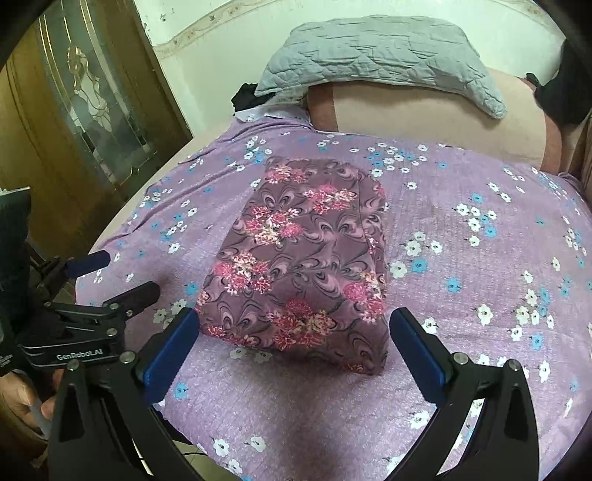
(1) What depth does the camera see the spot at (200, 414) at, in m?
Solution: 0.192 m
(2) Using depth, how far is the spot at (397, 378) from the spot at (337, 51), in m?
Solution: 0.601 m
(3) What is the depth value of the spot at (312, 326), in m?
Solution: 0.218 m
(4) whether the spot at (397, 378) is farther from the viewer than the spot at (337, 51)
Answer yes or no.
Solution: no
(5) Depth to the spot at (322, 285), please. Give it in m.
Solution: 0.229 m
